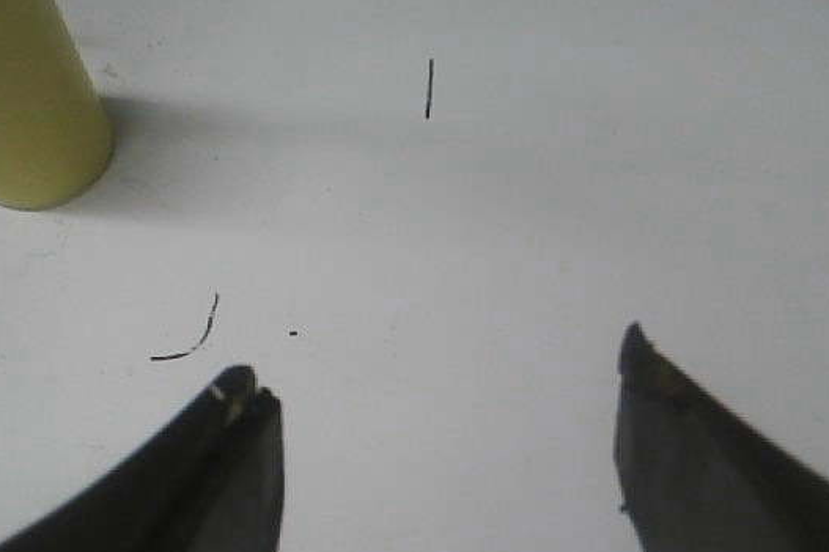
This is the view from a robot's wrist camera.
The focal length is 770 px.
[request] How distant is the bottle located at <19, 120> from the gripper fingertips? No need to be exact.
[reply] roughly 24 cm
